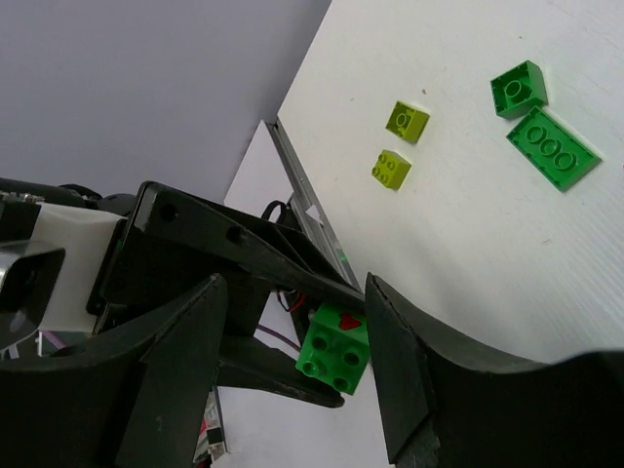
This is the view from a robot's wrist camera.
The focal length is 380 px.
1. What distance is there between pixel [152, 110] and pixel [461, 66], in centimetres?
They're about 49.4 cm apart.
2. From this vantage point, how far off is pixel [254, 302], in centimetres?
Pixel [254, 302] sits about 24.0 cm away.
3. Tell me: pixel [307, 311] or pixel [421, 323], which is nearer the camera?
Pixel [421, 323] is nearer.
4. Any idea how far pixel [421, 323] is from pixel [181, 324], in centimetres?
My estimate is 6.0 cm.
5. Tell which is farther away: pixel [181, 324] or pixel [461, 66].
Pixel [461, 66], I'd say.
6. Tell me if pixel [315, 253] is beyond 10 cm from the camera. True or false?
true
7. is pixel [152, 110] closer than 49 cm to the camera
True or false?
false
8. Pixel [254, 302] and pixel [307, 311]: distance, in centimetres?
About 32.0 cm, straight-line.
